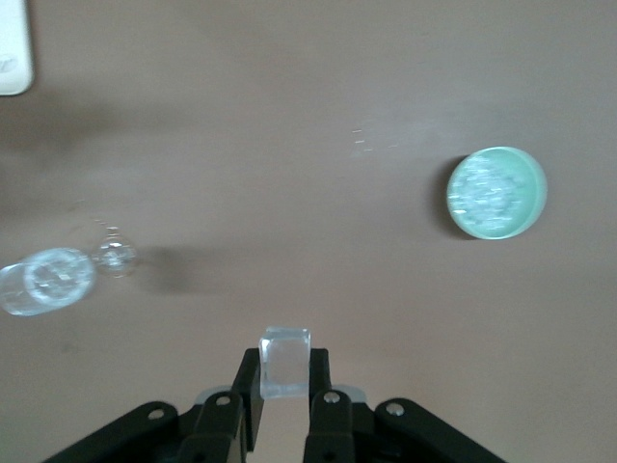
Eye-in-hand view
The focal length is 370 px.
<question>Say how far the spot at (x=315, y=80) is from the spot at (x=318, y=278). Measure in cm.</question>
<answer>That's roughly 31.3 centimeters.</answer>
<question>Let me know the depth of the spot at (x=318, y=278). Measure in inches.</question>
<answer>Looks like 24.3 inches.</answer>
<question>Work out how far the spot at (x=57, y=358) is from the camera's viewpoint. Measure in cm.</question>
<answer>The camera is 64.8 centimeters from the spot at (x=57, y=358).</answer>
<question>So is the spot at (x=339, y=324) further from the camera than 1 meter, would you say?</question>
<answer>nope</answer>
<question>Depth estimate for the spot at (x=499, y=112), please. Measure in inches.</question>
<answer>That's 22.7 inches.</answer>
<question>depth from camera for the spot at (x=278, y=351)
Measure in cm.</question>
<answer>I'd say 14.7 centimeters.</answer>
